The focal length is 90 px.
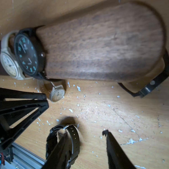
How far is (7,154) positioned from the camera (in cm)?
34.9

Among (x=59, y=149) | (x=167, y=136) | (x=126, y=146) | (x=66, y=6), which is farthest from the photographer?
(x=66, y=6)

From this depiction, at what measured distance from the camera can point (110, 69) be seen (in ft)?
0.229

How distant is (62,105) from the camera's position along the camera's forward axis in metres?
0.204

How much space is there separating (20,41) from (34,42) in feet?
0.054

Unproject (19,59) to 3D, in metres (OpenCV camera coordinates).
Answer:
(-0.070, -0.025, 0.102)

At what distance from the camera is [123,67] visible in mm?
65

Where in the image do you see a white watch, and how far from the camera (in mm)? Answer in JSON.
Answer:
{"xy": [9, 64], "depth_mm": 118}

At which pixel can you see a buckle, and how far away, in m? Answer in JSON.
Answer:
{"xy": [66, 127], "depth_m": 0.179}

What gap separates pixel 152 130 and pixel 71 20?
0.157 m

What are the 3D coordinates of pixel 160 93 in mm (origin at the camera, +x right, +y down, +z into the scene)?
(97, 11, 119)

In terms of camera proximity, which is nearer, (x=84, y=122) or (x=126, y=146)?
(x=126, y=146)

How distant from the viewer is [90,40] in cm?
6.9

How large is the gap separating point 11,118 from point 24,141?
223mm

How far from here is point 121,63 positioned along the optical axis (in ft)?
0.212

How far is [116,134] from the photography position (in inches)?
6.06

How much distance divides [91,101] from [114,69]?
108mm

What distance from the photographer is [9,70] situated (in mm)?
126
